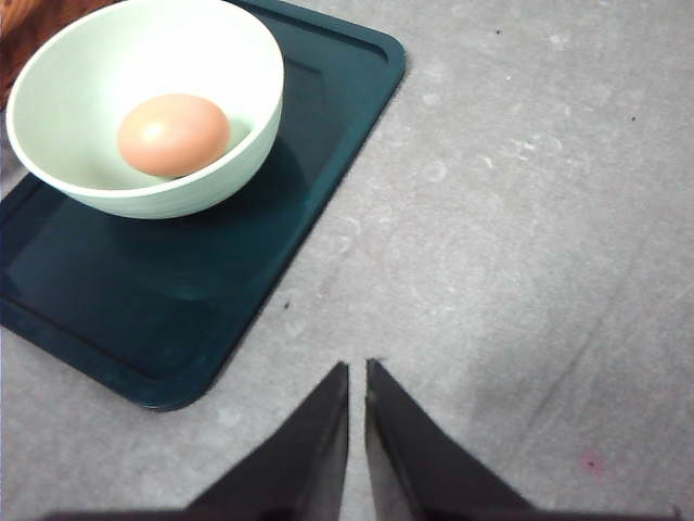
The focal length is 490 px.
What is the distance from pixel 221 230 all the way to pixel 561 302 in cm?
18.3

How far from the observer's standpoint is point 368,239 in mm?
269

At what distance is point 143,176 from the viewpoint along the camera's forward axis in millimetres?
280

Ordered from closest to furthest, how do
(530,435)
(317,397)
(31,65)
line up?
(317,397) < (530,435) < (31,65)

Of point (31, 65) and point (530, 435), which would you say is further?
point (31, 65)

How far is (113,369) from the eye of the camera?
23.3 cm

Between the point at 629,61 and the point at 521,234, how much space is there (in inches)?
6.21

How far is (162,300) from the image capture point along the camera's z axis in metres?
0.252

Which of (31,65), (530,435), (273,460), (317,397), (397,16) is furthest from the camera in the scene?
(397,16)

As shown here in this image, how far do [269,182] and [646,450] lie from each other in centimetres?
23.1

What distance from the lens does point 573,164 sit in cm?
28.8

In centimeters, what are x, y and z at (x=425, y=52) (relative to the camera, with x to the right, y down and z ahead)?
(4.7, -13.9, 33.2)

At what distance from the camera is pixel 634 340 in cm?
24.1

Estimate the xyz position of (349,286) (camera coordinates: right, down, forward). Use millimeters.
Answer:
(-4, 14, 257)

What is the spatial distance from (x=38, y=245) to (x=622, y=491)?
31.2 centimetres

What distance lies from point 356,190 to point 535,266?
0.107 metres

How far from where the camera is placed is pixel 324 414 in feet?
0.314

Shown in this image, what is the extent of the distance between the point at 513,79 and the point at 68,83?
0.261 m

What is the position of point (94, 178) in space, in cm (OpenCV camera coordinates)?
(-13.6, -4.2, 25.7)

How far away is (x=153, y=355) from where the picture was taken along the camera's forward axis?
23.9 cm

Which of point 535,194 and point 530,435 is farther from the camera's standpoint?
point 535,194

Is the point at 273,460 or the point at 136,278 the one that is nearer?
the point at 273,460

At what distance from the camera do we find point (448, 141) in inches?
11.72
